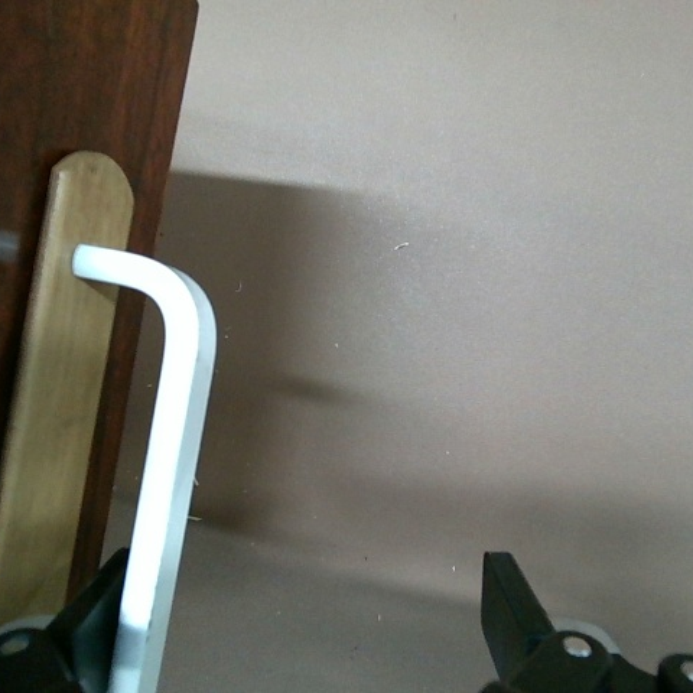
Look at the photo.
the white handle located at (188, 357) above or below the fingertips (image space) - Above
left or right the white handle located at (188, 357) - Left
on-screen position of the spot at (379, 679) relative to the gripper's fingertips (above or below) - Below
